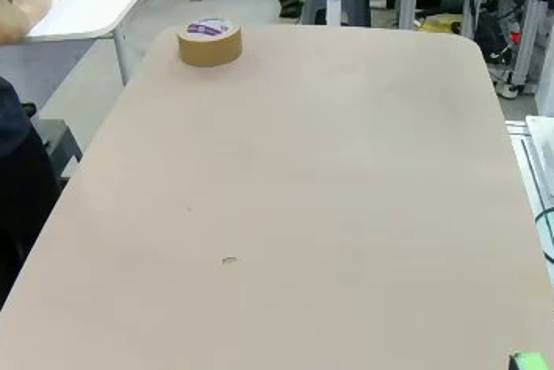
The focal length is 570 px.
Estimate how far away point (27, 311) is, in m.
0.550
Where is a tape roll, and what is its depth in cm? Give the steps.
Position in the image: (212, 39)
Endpoints: (178, 45), (242, 39)
Span in the image = √((242 − 178)² + (45 − 39)²) = 64 px
Real span ≈ 10.7 cm
Distance from the camera = focal length × real span / span in the image = 570 × 10.7 / 64 = 95.3 cm
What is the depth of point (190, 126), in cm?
78.7
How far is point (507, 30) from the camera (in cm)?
275.7
